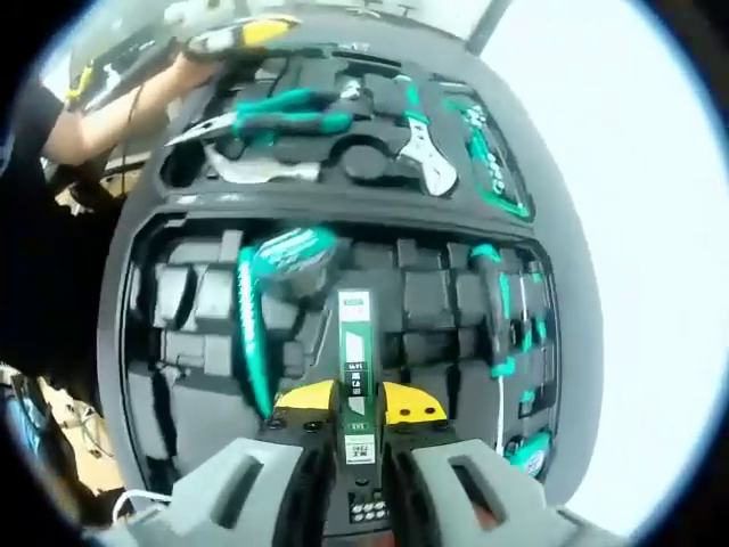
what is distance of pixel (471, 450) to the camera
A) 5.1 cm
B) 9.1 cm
A) 5.1 cm
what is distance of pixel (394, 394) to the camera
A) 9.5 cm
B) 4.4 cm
A) 9.5 cm
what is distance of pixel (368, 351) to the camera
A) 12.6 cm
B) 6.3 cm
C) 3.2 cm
A) 12.6 cm
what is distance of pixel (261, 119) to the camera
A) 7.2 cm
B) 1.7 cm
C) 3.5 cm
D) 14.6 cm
D) 14.6 cm
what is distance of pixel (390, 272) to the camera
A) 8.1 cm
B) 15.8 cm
B) 15.8 cm
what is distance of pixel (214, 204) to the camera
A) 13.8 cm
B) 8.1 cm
A) 13.8 cm
